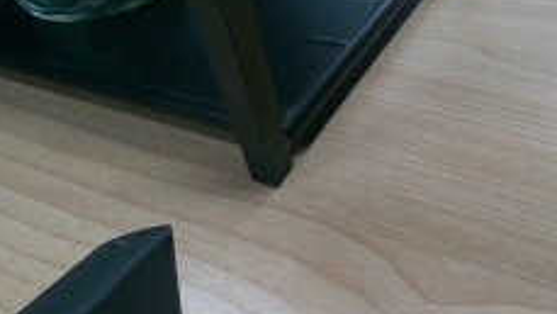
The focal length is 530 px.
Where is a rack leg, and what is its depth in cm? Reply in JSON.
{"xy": [237, 64], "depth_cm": 13.1}
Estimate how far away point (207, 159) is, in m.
0.177
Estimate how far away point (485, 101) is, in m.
0.183
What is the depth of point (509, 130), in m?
0.173
